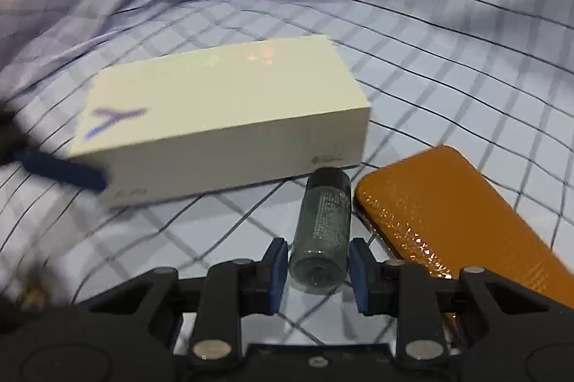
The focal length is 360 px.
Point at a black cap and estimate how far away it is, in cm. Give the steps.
Position in the image: (330, 177)
Edges: (308, 177), (350, 183)
Size in pixels = sqrt((350 - 308)^2 + (183 - 177)^2) = 42 px
Physical size ≈ 2.4 cm
Distance = focal length * physical size / size in pixels = 360 * 2.4 / 42 = 20.6 cm
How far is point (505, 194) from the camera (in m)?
0.233
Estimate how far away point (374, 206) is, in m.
0.203
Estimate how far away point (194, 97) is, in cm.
21.3
